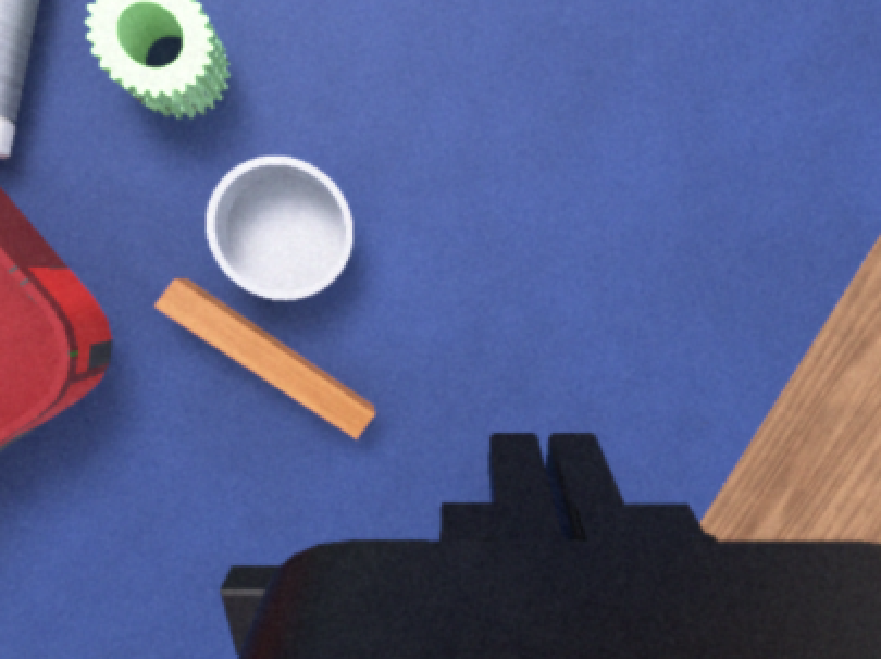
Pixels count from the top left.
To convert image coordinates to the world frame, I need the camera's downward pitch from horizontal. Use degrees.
79
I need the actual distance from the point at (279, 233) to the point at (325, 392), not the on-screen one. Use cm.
5
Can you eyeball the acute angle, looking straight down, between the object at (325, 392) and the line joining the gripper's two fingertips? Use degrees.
37
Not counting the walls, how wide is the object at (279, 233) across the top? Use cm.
3
